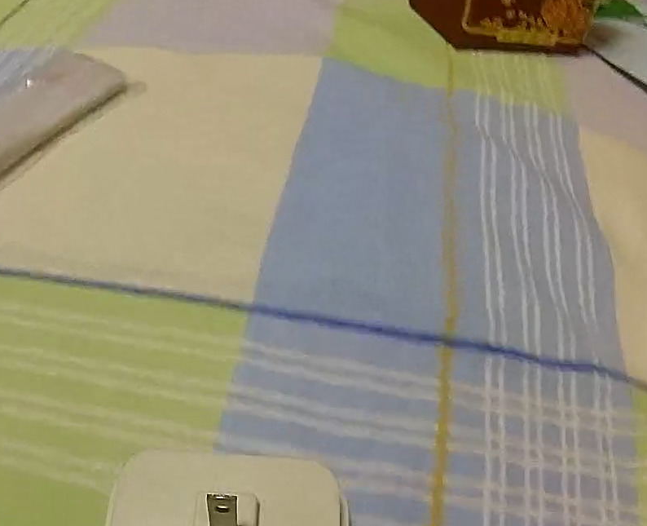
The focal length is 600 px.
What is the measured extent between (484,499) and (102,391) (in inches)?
4.83

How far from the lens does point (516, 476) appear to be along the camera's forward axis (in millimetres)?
176

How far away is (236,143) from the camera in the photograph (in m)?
0.267

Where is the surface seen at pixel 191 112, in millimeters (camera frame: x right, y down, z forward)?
(-60, -73, 281)

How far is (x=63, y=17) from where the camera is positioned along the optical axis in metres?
0.350

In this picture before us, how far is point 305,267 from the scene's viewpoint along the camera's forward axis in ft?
0.728

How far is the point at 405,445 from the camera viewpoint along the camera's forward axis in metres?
0.179

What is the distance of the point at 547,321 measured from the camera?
0.220 m

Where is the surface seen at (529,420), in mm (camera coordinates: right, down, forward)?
(70, 49, 191)

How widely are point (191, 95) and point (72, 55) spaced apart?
0.248 feet

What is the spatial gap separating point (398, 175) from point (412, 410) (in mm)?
114

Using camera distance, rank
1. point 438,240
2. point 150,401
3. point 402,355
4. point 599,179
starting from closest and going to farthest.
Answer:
1. point 150,401
2. point 402,355
3. point 438,240
4. point 599,179

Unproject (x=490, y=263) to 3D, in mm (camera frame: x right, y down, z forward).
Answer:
(66, -2, 235)

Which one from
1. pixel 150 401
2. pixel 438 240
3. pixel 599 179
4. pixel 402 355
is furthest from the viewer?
pixel 599 179

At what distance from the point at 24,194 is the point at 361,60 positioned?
0.193 metres

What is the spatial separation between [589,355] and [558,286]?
0.033 meters

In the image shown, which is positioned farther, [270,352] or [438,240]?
[438,240]

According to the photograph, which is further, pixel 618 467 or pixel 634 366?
pixel 634 366

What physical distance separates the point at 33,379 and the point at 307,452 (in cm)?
9.1

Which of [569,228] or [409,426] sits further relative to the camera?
[569,228]

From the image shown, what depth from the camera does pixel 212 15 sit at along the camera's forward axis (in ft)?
1.170

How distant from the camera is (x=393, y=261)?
23.0 centimetres

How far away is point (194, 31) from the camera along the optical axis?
1.112ft
